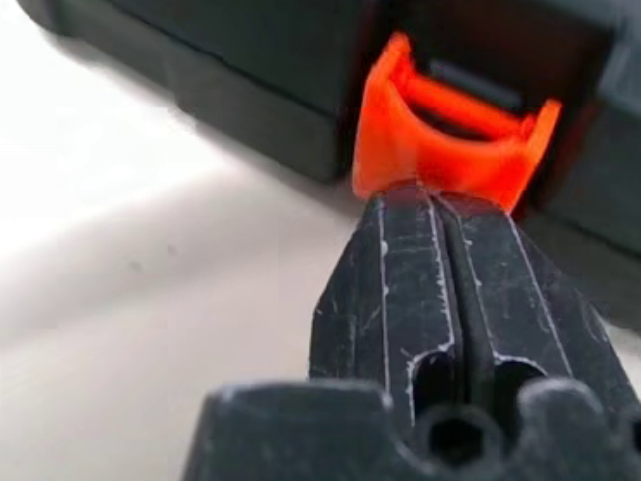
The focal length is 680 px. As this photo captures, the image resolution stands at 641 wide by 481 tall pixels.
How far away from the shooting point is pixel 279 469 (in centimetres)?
4.9

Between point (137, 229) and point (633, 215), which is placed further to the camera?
point (137, 229)

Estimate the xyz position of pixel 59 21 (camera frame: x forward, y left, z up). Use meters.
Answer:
(0.147, 0.055, 0.047)

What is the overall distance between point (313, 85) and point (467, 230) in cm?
4.3

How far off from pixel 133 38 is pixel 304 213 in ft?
0.154

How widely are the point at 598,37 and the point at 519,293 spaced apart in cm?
4.2

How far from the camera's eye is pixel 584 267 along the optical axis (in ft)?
0.366

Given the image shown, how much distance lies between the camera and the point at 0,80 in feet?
0.484

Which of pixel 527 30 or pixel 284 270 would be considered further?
pixel 284 270

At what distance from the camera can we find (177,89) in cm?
13.7

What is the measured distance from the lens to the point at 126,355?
11.8 cm

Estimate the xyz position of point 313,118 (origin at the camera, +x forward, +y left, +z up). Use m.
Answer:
(0.117, 0.001, 0.021)

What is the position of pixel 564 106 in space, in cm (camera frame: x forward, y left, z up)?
(9.4, -3.5, 1.9)

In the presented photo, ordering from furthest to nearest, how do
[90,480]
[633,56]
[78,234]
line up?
[78,234] > [90,480] > [633,56]

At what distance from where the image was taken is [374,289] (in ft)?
0.224

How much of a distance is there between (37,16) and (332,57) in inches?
3.10

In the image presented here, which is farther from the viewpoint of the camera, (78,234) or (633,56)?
(78,234)

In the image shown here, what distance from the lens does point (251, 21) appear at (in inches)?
4.14

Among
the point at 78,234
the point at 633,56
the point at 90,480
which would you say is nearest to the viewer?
the point at 633,56

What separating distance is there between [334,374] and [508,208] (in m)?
0.049

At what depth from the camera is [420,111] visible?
3.80 inches

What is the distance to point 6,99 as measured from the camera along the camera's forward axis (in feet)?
0.476

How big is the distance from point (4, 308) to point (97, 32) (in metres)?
0.059
